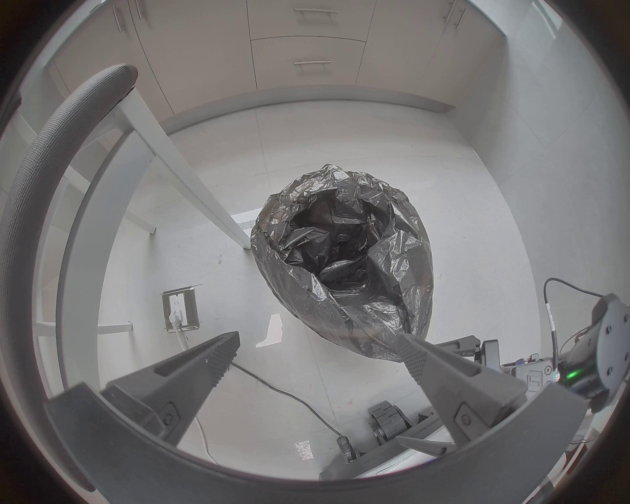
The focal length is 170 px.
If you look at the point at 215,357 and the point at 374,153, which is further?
the point at 374,153

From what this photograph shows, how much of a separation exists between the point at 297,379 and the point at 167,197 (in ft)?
2.388

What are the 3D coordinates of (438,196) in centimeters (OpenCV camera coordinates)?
(49.9, -22.1, 56.8)

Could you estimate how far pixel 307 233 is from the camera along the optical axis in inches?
8.46

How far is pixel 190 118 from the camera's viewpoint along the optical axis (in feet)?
1.815

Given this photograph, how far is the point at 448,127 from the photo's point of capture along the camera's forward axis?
2.533 ft

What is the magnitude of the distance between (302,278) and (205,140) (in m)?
0.790

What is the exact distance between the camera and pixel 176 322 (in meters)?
0.353

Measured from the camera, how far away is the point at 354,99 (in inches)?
28.20

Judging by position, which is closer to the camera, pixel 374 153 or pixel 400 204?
pixel 400 204

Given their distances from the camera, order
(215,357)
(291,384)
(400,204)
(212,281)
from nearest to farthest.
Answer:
(215,357)
(400,204)
(291,384)
(212,281)

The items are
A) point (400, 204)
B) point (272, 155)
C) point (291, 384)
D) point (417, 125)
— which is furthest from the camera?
point (417, 125)

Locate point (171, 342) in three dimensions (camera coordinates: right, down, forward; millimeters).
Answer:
(-404, 256, 355)

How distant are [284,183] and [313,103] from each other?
54.1cm

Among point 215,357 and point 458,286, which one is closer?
point 215,357

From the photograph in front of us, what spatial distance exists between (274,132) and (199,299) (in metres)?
0.665

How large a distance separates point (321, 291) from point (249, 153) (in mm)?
617

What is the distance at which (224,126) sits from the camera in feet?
1.955

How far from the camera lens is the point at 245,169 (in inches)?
20.87

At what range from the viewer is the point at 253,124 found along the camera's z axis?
604 mm

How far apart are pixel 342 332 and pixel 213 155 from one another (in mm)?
730

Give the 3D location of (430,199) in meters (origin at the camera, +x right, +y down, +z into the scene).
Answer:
(0.443, -0.199, 0.556)

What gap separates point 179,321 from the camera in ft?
1.220
